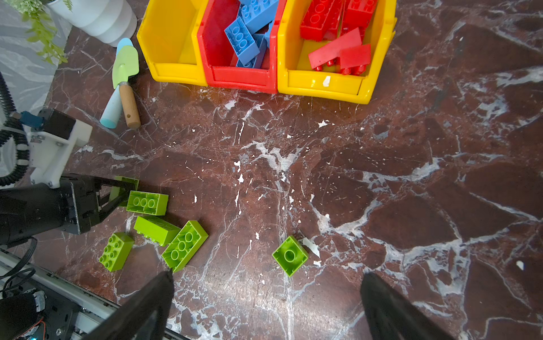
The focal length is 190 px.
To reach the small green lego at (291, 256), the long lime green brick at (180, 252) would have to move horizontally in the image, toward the right.
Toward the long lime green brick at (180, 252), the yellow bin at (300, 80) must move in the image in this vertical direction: down.
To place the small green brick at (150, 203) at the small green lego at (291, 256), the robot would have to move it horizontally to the right in the image.
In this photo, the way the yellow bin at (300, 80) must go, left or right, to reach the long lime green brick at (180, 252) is left.
